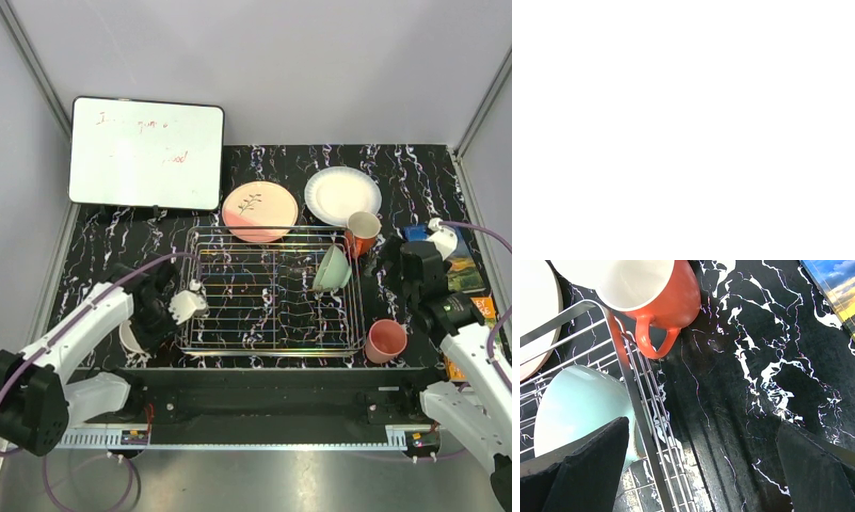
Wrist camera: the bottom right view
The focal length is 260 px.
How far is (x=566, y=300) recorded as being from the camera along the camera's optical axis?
392 mm

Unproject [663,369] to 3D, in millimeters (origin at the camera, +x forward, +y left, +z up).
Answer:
(325, 30, 20)

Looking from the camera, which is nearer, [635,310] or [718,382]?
[635,310]

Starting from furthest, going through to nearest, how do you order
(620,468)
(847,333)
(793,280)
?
1. (793,280)
2. (847,333)
3. (620,468)

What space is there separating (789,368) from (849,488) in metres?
0.215

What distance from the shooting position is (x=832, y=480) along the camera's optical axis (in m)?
0.081

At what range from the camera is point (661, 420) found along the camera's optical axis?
0.319m

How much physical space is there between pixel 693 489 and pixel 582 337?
25.3 centimetres

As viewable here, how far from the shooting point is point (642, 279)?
0.264 meters

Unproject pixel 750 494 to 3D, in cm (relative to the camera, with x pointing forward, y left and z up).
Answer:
(27.6, -6.8, -11.7)

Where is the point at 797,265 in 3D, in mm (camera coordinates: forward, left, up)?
(275, -118, 129)

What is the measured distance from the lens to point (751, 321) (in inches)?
11.37

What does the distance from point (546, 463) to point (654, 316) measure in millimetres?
176

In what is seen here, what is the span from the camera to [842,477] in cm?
7.4

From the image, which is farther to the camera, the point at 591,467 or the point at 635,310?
the point at 635,310

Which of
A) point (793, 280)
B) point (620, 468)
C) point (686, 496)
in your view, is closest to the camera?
point (620, 468)

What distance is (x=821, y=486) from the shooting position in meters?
0.088

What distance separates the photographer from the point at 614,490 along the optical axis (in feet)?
0.425

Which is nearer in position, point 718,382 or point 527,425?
point 718,382

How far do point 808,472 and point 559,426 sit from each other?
6.61 inches

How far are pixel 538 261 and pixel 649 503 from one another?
0.377 m

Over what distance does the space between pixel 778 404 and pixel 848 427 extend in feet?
0.231

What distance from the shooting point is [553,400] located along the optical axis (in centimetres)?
19.9
